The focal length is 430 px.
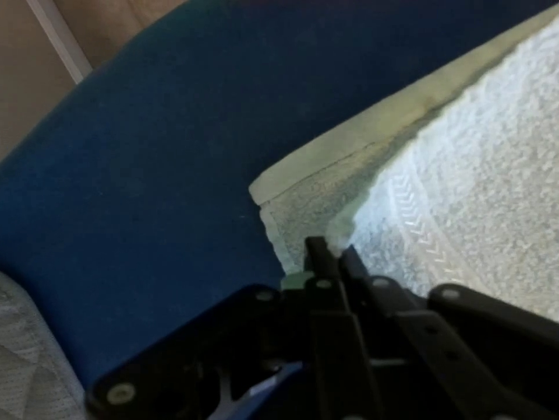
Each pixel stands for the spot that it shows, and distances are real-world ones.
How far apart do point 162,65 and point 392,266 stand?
0.146 m

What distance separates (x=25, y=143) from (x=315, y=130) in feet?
0.534

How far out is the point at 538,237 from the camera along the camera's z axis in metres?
0.205

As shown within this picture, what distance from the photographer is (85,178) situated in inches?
9.18

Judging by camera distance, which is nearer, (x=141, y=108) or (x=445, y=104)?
(x=445, y=104)

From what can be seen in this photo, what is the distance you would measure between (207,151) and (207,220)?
3.8 cm

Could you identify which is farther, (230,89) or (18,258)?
(18,258)

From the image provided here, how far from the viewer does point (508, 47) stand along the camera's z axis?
0.186m

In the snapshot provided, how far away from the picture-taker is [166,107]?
0.214 metres

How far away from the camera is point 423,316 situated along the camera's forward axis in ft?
0.348

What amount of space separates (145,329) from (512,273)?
202mm

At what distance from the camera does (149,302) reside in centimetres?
25.0

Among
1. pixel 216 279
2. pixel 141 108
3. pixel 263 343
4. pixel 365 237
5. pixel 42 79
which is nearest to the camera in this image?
pixel 263 343

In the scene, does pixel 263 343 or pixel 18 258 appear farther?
pixel 18 258

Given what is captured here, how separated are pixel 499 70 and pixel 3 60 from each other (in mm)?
1106

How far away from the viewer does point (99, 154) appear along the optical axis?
0.228 m

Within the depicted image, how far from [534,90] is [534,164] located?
32 mm

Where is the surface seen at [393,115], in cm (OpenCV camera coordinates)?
(5.2, -4.3, 20.1)

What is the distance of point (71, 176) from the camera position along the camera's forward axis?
0.234 m

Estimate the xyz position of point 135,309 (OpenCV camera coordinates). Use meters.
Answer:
(-0.087, 0.060, 0.253)

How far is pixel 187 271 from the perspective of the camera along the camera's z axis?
0.240 metres

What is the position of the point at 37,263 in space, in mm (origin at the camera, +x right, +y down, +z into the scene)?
(-150, 33, 255)

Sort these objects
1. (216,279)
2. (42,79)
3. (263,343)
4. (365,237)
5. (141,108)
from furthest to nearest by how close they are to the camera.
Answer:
(42,79)
(216,279)
(141,108)
(365,237)
(263,343)
